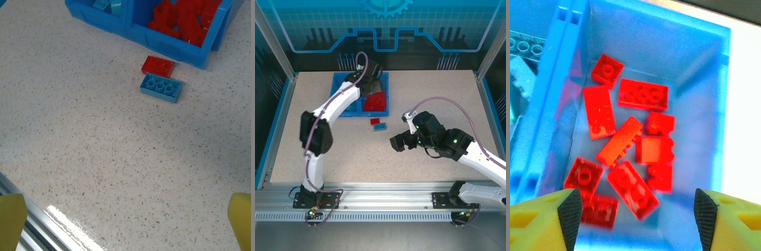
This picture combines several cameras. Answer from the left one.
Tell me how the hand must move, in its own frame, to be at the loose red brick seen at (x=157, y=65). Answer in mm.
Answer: right by 57 / up by 11 / forward by 301
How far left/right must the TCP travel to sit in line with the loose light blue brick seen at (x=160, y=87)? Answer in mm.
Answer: right by 61
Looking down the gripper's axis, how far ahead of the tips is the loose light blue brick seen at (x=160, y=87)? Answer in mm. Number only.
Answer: 281
